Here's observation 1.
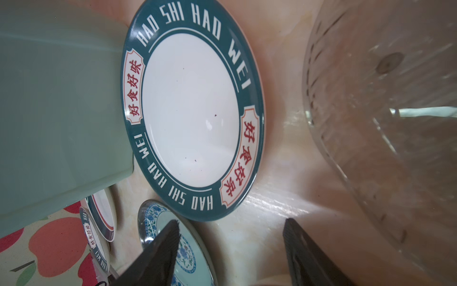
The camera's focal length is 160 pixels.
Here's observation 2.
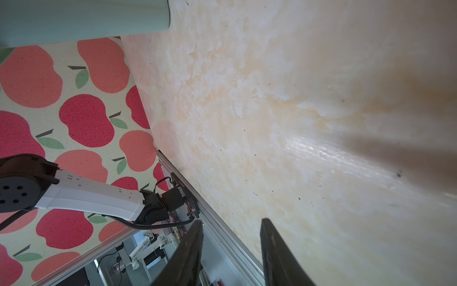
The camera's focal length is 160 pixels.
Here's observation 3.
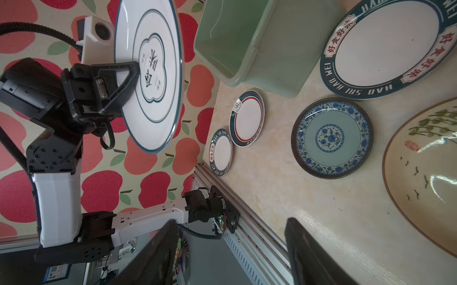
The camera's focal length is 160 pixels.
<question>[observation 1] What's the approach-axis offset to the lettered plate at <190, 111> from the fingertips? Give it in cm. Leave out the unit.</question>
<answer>8.3</answer>
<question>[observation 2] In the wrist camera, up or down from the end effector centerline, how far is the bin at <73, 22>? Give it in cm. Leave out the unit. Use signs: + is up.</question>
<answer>+11.2</answer>
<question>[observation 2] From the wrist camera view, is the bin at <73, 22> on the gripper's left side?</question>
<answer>yes</answer>
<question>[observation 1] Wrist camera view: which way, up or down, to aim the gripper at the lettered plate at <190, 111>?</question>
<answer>up</answer>
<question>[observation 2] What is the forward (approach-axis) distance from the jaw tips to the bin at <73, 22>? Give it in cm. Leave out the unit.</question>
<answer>14.1</answer>
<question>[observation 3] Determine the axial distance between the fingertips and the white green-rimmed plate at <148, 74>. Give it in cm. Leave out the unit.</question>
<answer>14.8</answer>
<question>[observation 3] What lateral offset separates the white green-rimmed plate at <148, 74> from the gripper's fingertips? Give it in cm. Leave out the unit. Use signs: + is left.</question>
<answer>+10.0</answer>
